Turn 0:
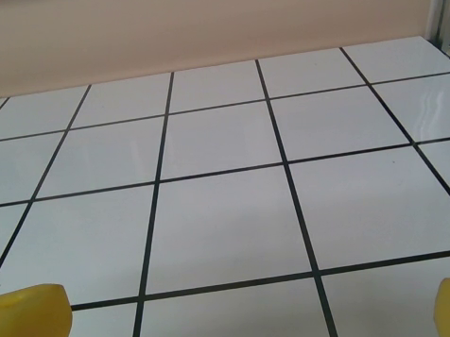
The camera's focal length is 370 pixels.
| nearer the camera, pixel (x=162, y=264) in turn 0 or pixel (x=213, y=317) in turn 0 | pixel (x=213, y=317) in turn 0 |
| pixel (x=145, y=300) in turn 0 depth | 21.3 cm |
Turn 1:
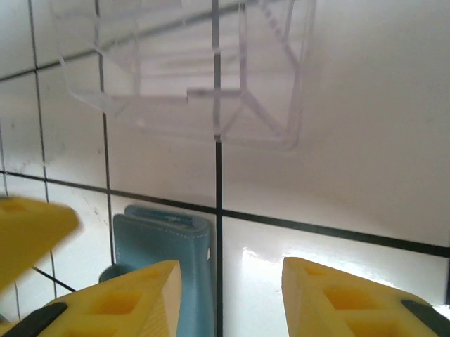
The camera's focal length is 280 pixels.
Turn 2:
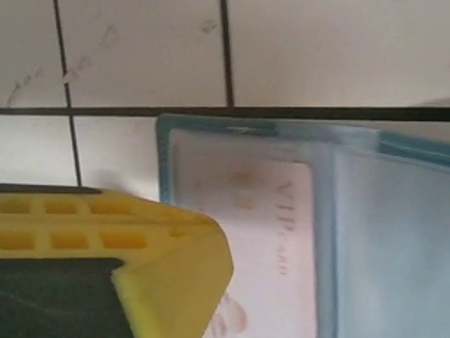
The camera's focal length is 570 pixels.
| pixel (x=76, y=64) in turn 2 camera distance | 26.1 cm |
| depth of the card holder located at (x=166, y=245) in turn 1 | 14.6 cm |
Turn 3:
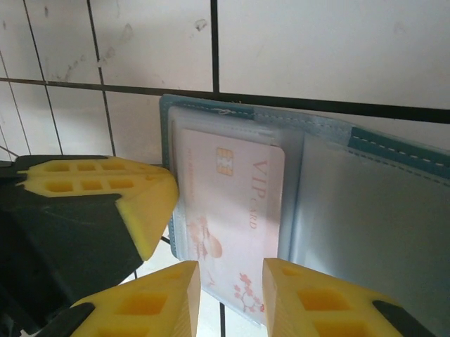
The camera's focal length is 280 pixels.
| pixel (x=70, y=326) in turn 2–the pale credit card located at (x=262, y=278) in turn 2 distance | 8.6 cm |
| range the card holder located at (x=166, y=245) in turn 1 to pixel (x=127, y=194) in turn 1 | 6.3 cm |
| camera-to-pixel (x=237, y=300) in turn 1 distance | 14.9 cm |
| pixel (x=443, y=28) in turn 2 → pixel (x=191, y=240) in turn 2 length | 8.6 cm |
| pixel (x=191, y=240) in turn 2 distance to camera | 13.6 cm |
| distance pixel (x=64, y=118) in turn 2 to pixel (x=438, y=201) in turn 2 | 18.5 cm |
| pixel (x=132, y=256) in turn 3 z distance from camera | 12.0 cm |
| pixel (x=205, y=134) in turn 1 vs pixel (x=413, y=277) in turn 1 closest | pixel (x=413, y=277) in turn 1 |
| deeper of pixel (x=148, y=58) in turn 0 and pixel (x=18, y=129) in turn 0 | pixel (x=148, y=58) in turn 0 |
